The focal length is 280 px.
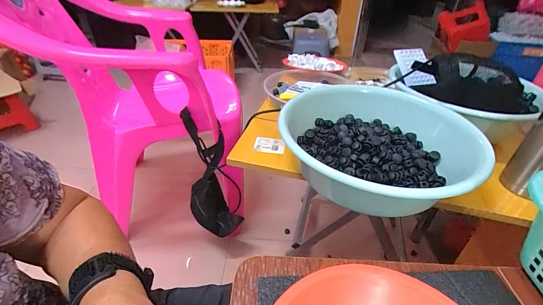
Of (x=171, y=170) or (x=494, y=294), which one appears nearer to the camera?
(x=494, y=294)

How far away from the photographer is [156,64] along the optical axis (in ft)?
2.00

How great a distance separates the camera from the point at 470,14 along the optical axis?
7.385 feet

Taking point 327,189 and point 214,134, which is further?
point 214,134

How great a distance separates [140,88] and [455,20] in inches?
102.51

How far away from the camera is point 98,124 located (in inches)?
30.57

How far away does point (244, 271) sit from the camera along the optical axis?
0.937ft

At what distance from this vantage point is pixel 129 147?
2.711ft

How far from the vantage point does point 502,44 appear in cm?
217.7

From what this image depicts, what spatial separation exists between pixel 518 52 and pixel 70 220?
116.34 inches

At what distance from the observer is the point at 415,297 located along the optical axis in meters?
0.24

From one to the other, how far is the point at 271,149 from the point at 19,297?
0.40m

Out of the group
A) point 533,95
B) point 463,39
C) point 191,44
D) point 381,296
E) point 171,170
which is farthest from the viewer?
point 463,39

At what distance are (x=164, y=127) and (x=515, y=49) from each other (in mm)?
2681

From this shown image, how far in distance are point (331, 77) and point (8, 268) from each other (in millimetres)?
755

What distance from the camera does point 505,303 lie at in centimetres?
26.5

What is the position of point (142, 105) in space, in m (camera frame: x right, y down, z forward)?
(-0.453, -0.164, 0.969)

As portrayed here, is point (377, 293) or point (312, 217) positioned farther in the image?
point (312, 217)

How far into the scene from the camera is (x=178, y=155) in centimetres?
130.2

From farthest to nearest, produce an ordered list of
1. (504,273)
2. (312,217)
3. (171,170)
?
1. (171,170)
2. (312,217)
3. (504,273)

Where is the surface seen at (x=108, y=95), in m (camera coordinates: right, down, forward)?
(-0.511, -0.179, 0.869)

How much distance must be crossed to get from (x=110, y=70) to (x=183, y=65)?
47.7cm

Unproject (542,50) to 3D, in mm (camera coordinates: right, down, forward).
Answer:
(2024, -765, 2072)
